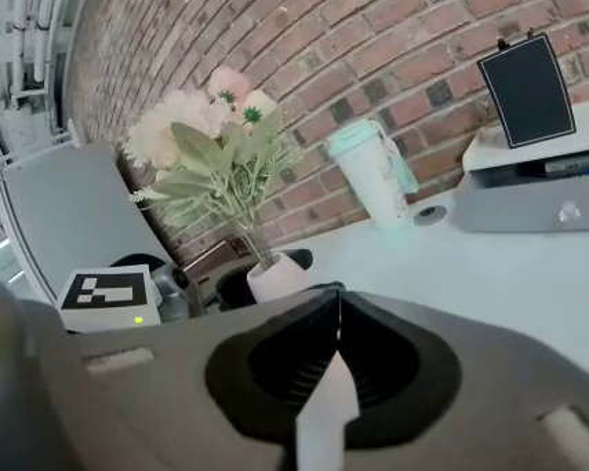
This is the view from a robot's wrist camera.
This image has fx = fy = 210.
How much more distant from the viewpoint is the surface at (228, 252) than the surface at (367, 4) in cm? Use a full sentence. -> Relative to the surface at (367, 4), the surface at (228, 252) is further back by 43.0 centimetres.
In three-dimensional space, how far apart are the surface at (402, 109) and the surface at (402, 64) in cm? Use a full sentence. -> Between the surface at (402, 109) and the surface at (402, 64), the distance is 8.4 centimetres.
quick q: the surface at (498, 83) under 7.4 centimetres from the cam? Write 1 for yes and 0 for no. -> 0
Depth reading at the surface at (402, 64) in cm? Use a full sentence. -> The camera's distance to the surface at (402, 64) comes out to 25.1 centimetres.
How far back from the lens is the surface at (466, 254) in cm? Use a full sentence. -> The image puts the surface at (466, 254) at a depth of 19.9 centimetres.
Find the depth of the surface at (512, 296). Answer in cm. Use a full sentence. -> The surface at (512, 296) appears at a camera distance of 12.8 centimetres.
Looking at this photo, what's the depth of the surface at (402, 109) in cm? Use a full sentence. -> The camera's distance to the surface at (402, 109) comes out to 29.8 centimetres.
